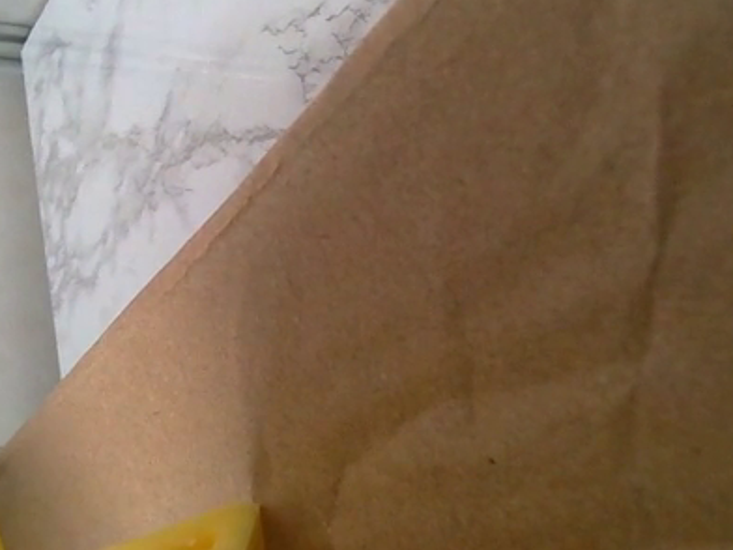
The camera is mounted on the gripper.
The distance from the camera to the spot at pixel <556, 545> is 6.2 cm.
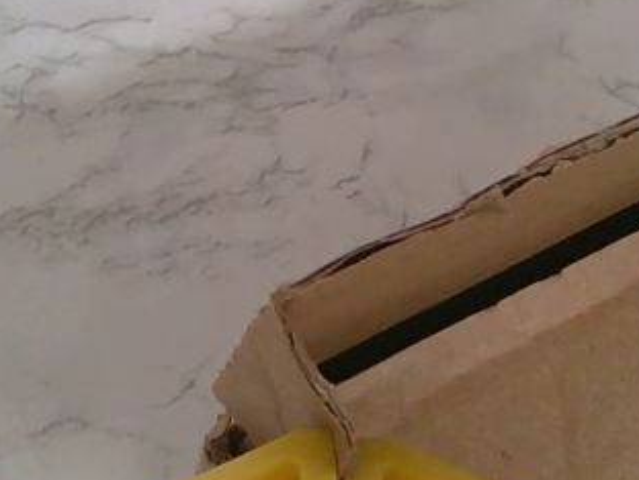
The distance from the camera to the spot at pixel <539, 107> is 36.8 cm.
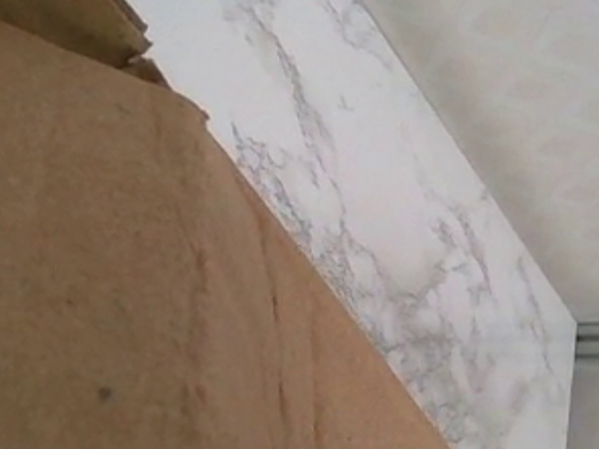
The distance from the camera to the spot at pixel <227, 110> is 34.1 cm.
